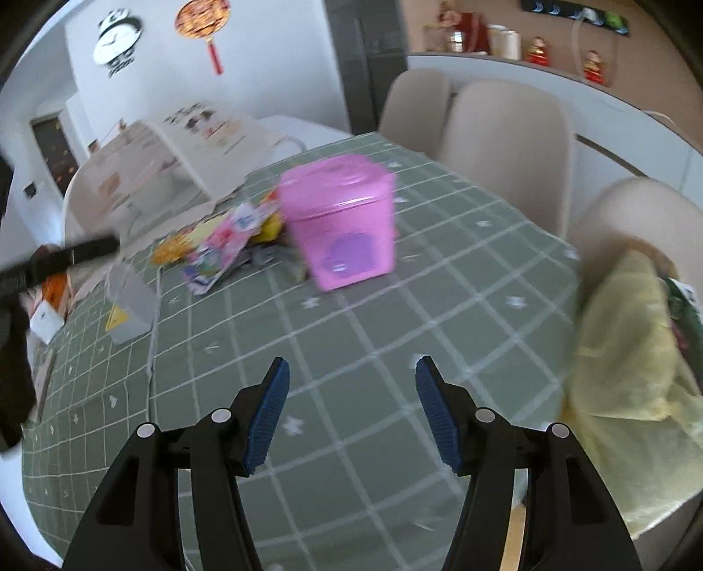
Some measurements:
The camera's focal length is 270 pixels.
Can you estimate how wide the pink bin seen at (338, 201) actually is?
[a] 5 centimetres
[b] 7 centimetres
b
What's the camera depth reading for the pink bin seen at (338, 201)?
[a] 17 centimetres
[b] 9 centimetres
[c] 30 centimetres
[d] 5 centimetres
a
